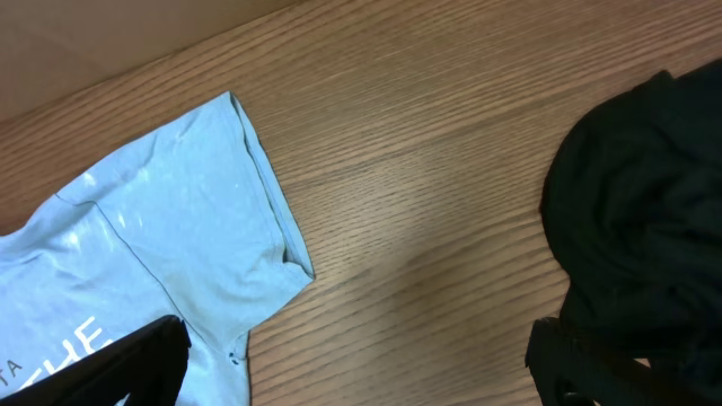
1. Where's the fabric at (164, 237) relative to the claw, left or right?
Left, judging by the image.
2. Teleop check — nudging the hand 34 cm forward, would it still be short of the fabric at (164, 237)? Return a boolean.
false
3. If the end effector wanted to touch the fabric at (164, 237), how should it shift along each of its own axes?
The gripper should go 17.6 cm left, 9.5 cm down and 21.2 cm forward.
